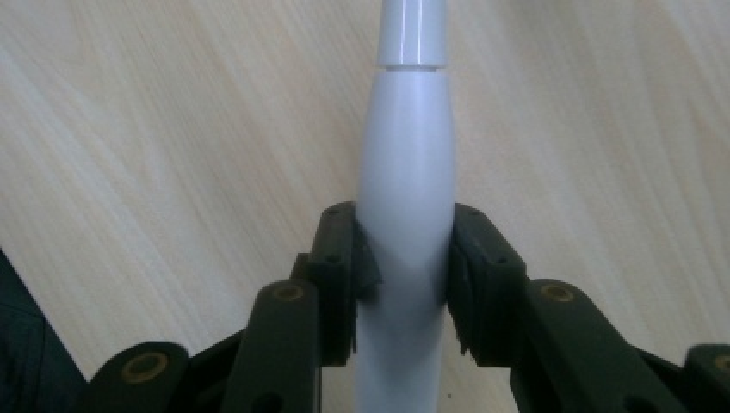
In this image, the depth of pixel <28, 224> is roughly 14.3 cm.
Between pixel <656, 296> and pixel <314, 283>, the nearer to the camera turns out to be pixel <314, 283>.
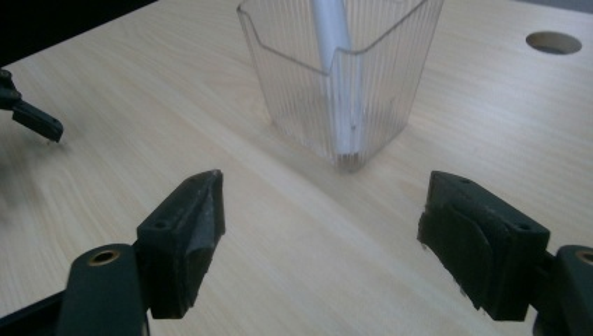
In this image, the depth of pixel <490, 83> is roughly 29.0 cm.
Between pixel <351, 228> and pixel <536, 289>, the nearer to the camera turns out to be pixel <536, 289>.
